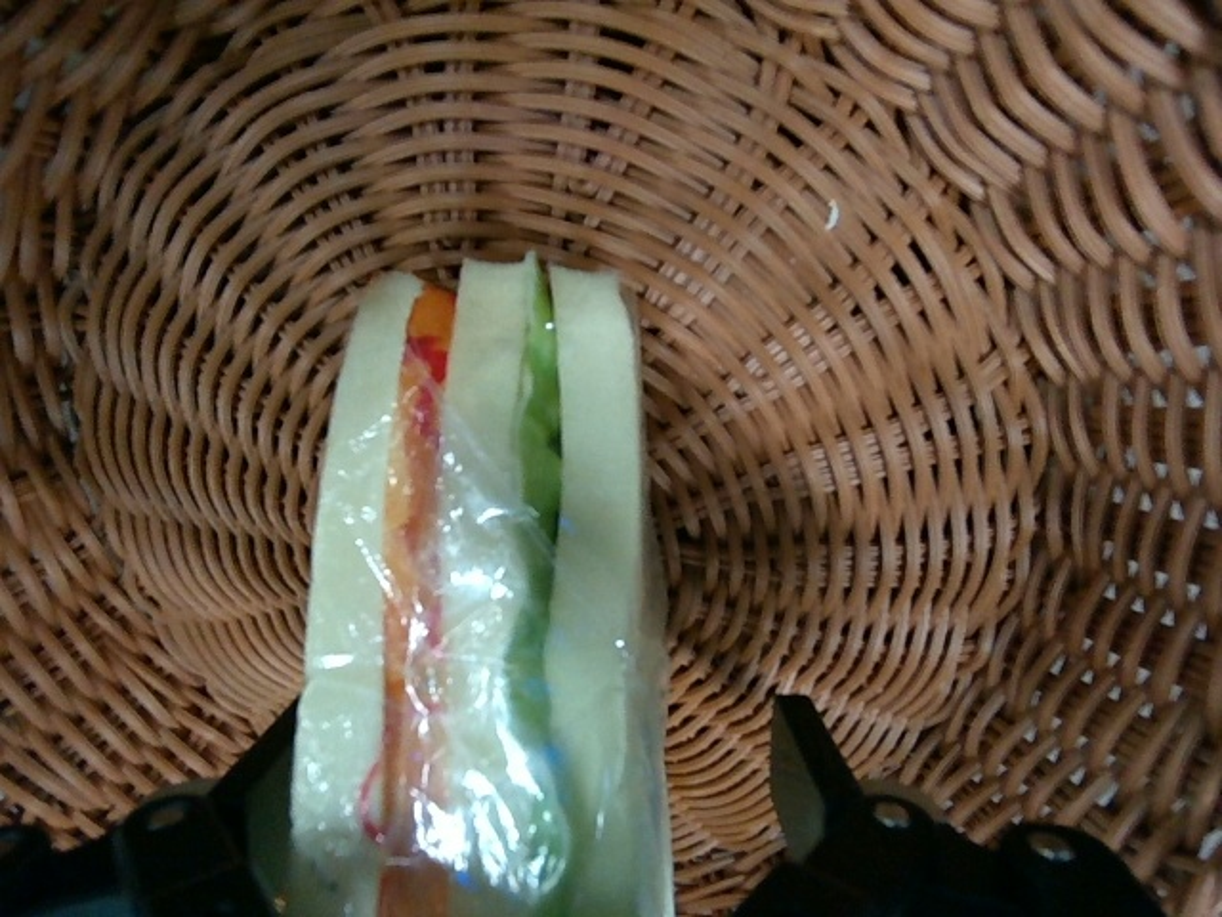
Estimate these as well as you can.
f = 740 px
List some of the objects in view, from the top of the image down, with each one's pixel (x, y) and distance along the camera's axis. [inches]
brown wicker basket: [930, 291]; 5.2 in
plastic-wrapped sandwich: [482, 709]; 3.9 in

